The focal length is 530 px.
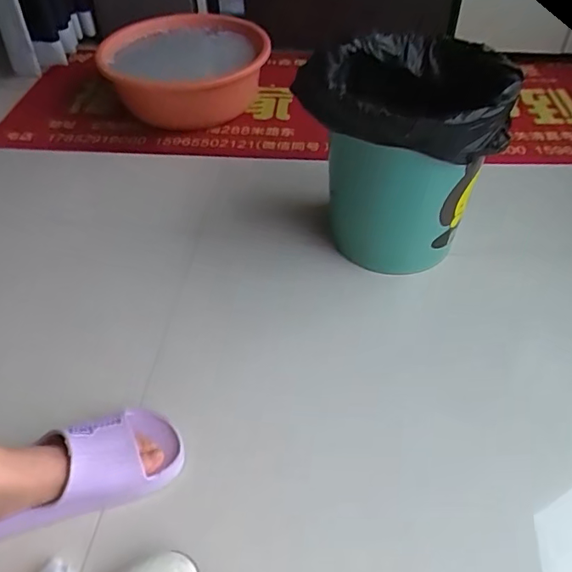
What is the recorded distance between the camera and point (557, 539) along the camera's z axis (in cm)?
166.5

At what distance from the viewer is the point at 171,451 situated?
0.63 m

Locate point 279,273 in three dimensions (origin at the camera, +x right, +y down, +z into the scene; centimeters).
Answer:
(-1.2, -2.4, 103.7)

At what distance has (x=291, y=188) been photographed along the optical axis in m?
0.99

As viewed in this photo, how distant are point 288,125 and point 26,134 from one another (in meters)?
0.58

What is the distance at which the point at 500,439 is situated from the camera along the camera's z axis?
1720 millimetres

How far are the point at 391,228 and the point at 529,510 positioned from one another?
131.6cm

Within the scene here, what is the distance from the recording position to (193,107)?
1.15 metres

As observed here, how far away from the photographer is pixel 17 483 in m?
0.55

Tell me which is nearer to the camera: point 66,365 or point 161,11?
point 66,365

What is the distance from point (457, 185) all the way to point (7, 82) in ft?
3.81

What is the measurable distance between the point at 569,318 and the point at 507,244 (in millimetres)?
315

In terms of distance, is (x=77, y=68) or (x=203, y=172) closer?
(x=203, y=172)

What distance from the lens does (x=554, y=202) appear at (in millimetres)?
1236

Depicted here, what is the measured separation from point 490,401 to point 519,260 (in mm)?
503

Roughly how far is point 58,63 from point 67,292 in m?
0.58

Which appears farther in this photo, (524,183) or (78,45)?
(78,45)

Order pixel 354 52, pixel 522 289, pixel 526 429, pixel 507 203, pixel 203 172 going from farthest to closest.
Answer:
pixel 526 429, pixel 522 289, pixel 507 203, pixel 203 172, pixel 354 52

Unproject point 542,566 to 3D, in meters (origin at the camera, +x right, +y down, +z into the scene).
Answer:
(0.842, 0.920, 1.739)

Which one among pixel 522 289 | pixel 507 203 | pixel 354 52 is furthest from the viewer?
pixel 522 289

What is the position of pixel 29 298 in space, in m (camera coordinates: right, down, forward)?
(-0.576, 0.028, 1.190)

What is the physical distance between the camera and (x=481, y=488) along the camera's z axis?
5.515 ft

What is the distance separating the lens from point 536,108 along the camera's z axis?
1294mm
